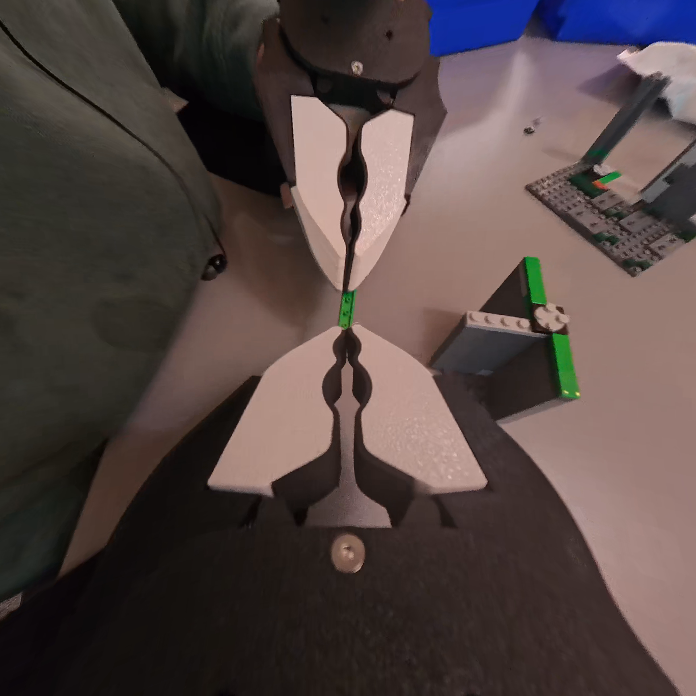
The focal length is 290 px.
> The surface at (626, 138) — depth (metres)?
0.337
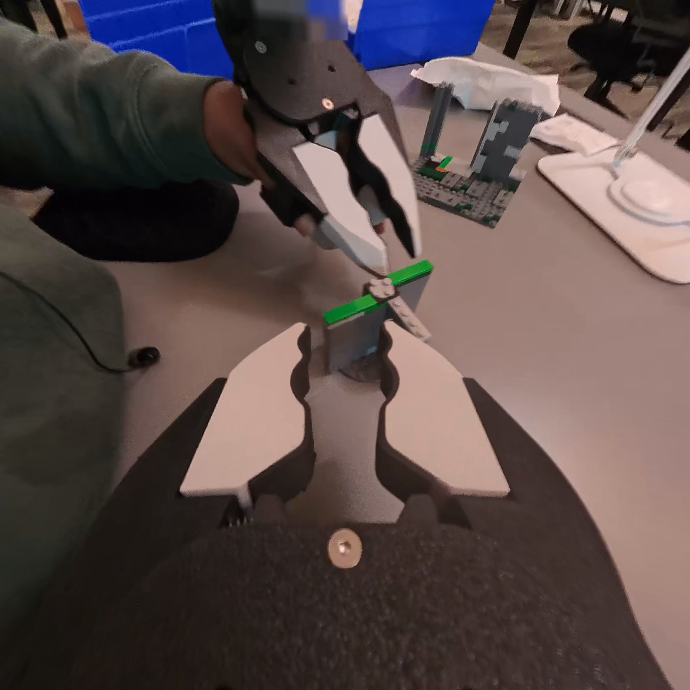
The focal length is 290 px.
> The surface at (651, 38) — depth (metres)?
1.173
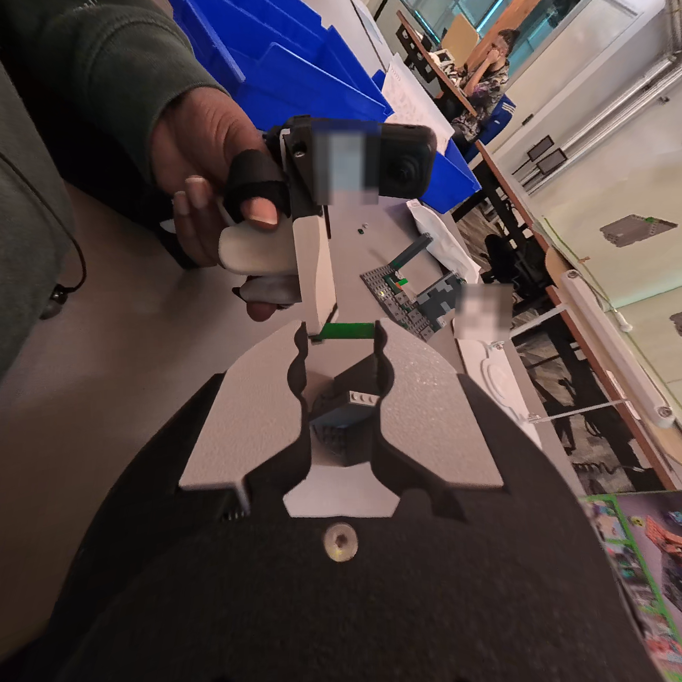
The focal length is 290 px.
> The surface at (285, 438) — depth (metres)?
0.072
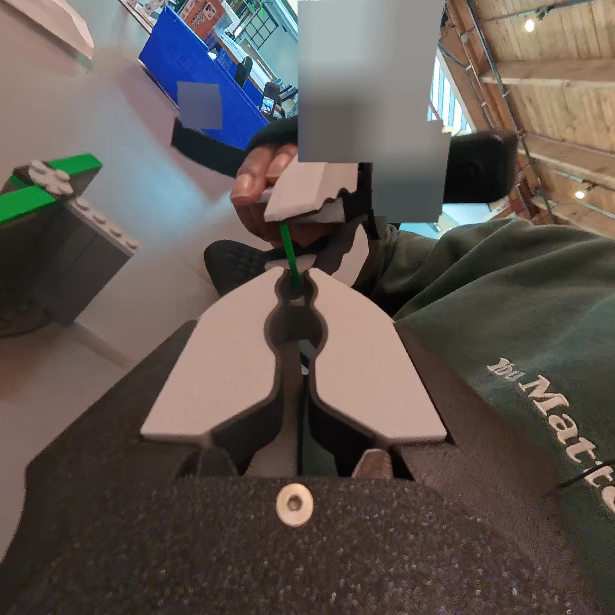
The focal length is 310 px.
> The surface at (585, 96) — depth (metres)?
3.298
